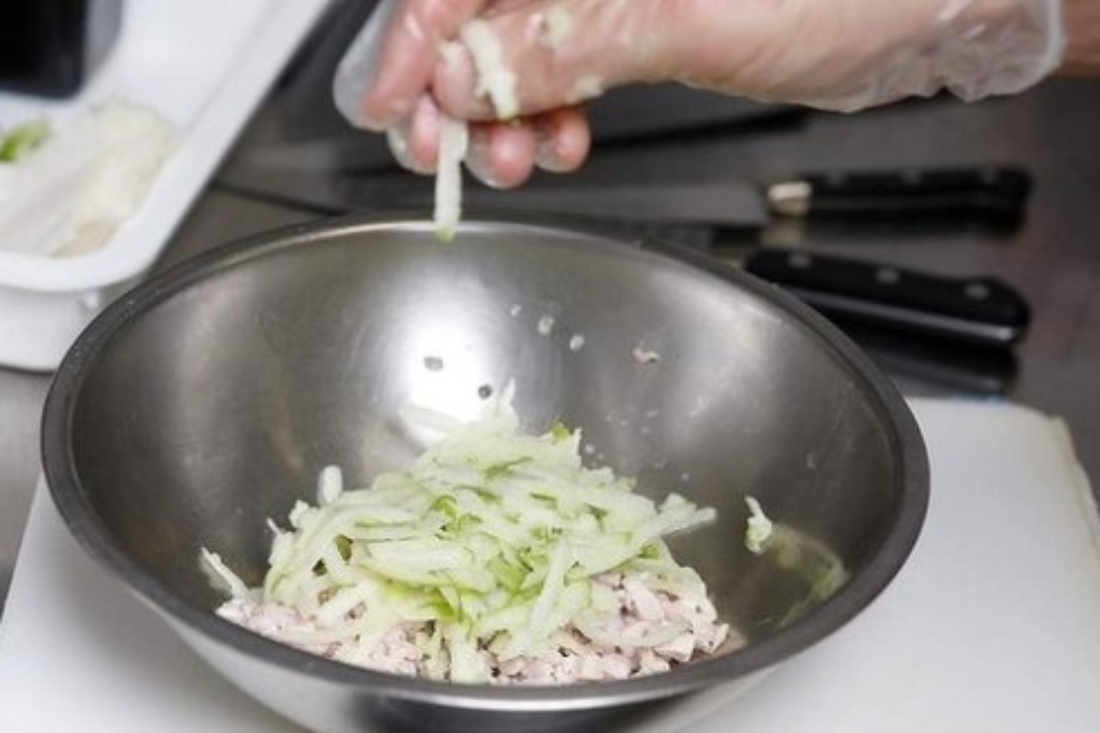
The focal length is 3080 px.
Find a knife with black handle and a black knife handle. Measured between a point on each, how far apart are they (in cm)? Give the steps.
Knife with black handle: at (721, 238), depth: about 131.5 cm
Black knife handle: at (899, 296), depth: about 125.0 cm
Difference across the image: about 7.2 cm
Depth difference = 131.5 - 125.0 = 6.5 cm
Total distance = sqrt(difference across the image^2 + depth difference^2) = sqrt(7.2^2 + 6.5^2) = 9.7 cm
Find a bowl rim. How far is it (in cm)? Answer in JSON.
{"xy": [484, 693], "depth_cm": 89.2}
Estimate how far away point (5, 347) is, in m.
1.18
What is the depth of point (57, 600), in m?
1.05
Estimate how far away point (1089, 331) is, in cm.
131.5
